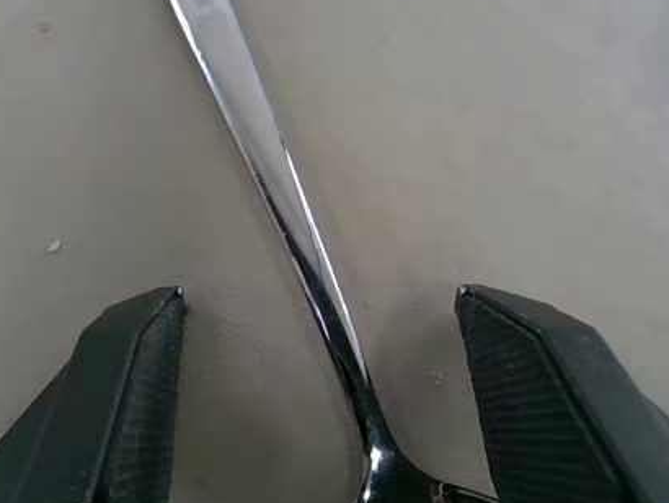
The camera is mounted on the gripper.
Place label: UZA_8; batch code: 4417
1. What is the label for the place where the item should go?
UZA_8
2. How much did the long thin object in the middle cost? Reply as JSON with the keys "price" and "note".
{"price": null, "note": "The photo can't show what it cost."}
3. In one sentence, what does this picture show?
A shiny metal utensil lies on a plain greyish-beige surface, with a gripper finger on either side of it.
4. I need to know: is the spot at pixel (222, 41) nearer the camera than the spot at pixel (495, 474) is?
no
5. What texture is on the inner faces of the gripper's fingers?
Fine parallel ridges
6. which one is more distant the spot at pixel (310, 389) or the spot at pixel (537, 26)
That would be the spot at pixel (537, 26).
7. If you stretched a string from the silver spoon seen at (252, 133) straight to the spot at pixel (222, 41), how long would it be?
I get 1.9 cm.
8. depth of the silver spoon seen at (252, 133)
I'd estimate 11.1 cm.
